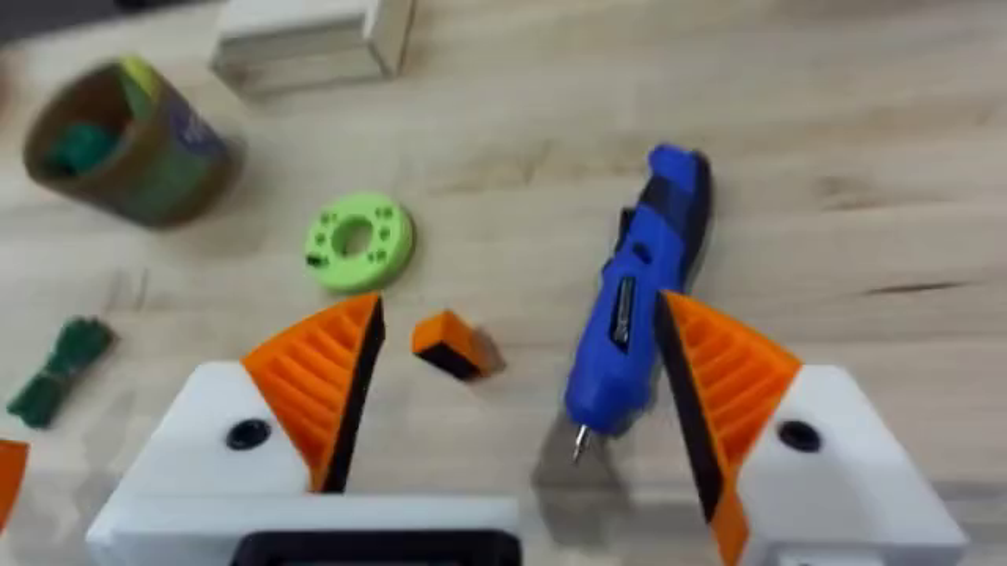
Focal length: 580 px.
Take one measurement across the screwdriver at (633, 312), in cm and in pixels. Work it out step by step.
Real size: about 19.6 cm
Edge pixels: (594, 432), (688, 152)
Apparent size = sqrt((688 - 594)^2 + (432 - 152)^2) = 295 px
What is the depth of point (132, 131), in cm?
46.1
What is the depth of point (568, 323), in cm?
40.2
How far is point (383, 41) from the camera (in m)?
0.528
